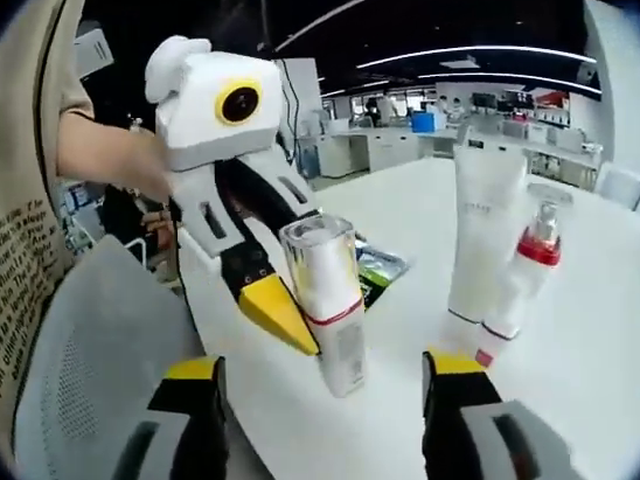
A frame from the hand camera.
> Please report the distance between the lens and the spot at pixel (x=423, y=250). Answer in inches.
15.1 inches
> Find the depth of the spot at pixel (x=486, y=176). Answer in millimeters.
148 millimeters
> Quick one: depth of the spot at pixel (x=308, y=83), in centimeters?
383.2 centimeters
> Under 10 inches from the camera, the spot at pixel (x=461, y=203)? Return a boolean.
true
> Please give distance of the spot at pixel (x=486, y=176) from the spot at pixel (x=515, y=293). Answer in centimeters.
8.7 centimeters
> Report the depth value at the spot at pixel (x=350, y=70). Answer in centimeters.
443.8 centimeters
